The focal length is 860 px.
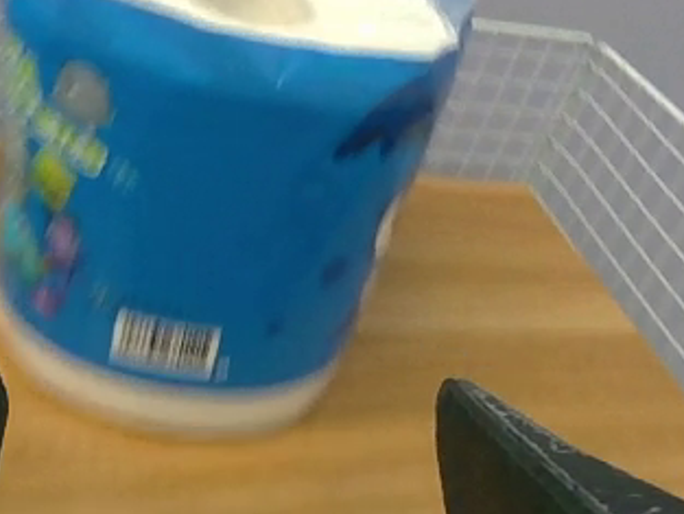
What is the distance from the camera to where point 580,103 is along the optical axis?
37.1cm

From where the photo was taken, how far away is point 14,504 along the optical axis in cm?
19.5

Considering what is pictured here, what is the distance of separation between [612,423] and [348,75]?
0.172 metres

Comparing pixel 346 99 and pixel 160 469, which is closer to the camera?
pixel 346 99

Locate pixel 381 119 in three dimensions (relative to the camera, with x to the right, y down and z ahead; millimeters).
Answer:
(8, -28, 177)

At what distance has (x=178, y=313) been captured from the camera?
0.644 ft

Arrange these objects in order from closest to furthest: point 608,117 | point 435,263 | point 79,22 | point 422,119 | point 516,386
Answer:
point 79,22 → point 422,119 → point 516,386 → point 435,263 → point 608,117

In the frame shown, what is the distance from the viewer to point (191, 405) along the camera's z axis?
0.708 feet

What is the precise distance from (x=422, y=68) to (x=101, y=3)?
0.065 metres

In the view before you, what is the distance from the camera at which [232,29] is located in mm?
160

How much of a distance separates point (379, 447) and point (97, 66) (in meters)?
0.137

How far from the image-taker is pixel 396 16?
0.192 meters

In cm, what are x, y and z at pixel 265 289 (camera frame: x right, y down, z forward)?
(-1.8, 0.8, 19.6)

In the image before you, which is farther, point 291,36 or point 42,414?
point 42,414

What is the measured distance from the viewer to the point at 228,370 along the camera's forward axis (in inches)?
8.27

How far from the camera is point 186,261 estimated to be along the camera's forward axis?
18.6 centimetres

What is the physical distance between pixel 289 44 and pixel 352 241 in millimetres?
53

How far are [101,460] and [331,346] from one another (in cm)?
6.7

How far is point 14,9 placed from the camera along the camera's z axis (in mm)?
167

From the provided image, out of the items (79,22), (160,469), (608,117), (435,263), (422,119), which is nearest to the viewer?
(79,22)

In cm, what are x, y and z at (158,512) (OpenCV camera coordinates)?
(-4.5, 6.3, 20.6)

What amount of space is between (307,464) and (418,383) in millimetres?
54
